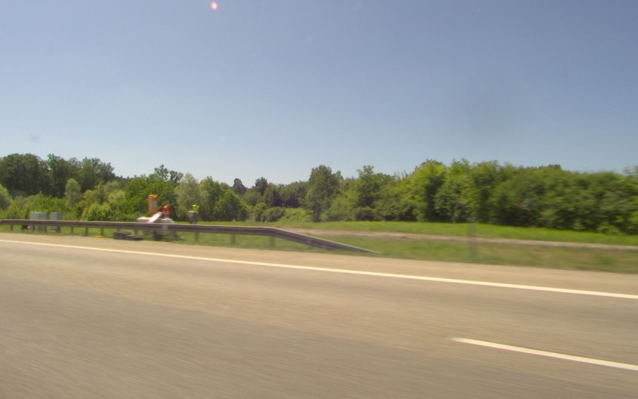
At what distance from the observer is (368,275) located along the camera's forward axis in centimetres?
927

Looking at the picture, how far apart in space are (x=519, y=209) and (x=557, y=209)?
124 inches

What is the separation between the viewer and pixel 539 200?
28.5m

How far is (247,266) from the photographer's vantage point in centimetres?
1055

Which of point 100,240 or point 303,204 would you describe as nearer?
point 100,240

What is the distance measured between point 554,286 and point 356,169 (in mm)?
40195

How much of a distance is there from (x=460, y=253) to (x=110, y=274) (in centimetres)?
1086

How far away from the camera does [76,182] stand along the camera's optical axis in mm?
77096

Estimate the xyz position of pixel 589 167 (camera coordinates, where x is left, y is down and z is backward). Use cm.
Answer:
(-1837, -210, -3002)

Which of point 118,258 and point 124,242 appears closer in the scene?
point 118,258

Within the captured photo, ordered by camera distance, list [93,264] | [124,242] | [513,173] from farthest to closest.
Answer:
1. [513,173]
2. [124,242]
3. [93,264]

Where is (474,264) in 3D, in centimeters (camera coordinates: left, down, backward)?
(-409, 164, -1148)

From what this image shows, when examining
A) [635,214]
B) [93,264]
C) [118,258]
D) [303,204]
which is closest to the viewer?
[93,264]

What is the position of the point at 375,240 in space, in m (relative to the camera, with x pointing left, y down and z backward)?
(-2.45, 1.73, -18.58)

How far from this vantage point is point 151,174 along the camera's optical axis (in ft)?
238

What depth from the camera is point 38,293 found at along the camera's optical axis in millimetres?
6897

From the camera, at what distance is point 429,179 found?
38566mm

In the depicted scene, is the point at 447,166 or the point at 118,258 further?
the point at 447,166

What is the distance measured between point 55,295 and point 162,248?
7.56m

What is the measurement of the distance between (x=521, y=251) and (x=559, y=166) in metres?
19.5

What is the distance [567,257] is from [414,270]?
20.1ft

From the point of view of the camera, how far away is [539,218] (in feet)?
92.2

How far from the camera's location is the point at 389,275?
31.0 ft
